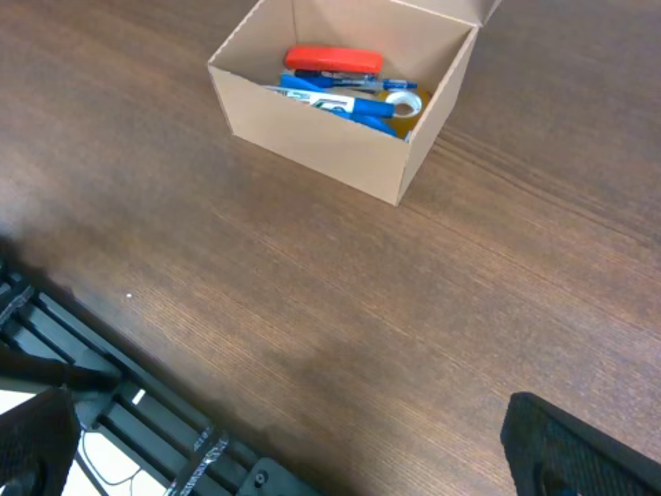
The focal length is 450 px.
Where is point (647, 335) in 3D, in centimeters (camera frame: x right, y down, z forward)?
(25.5, 7.0, 38.1)

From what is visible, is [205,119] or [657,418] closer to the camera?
[657,418]

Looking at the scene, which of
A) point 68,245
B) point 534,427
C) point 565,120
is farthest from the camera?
point 565,120

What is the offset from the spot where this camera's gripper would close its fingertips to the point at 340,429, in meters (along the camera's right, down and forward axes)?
(0.016, 0.111, 0.266)

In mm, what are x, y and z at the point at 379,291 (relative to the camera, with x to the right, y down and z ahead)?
(42, 38, 402)

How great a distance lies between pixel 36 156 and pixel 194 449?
37.1 centimetres

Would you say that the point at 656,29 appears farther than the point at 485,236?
Yes

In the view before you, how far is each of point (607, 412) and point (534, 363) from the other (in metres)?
0.060

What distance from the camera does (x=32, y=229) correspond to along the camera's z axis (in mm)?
439

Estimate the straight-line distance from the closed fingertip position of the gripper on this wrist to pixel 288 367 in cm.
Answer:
29.4

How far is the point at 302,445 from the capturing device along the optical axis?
1.168ft

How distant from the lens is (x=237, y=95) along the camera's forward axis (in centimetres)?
39.7

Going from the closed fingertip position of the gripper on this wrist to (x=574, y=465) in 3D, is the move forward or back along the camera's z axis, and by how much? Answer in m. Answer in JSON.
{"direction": "back", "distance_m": 0.019}

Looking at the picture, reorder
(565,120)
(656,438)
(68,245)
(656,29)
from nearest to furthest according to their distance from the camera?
(656,438) < (68,245) < (565,120) < (656,29)

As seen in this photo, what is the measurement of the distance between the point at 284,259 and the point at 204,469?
18.6 cm

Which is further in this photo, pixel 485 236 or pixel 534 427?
pixel 485 236

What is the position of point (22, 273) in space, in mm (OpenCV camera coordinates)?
(-309, 26, 420)

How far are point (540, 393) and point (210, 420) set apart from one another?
26.3 cm

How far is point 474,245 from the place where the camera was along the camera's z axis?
0.416 metres

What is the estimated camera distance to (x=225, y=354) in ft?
1.264

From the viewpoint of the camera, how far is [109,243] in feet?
1.413

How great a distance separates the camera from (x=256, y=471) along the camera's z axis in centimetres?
32.5

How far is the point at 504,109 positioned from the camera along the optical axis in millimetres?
472

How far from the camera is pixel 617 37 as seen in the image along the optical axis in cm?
50.2

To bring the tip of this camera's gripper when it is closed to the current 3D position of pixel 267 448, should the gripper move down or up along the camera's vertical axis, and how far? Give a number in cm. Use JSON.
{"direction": "down", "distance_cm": 12.7}

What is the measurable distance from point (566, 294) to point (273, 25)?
1.215 ft

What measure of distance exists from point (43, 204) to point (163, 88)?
0.186 m
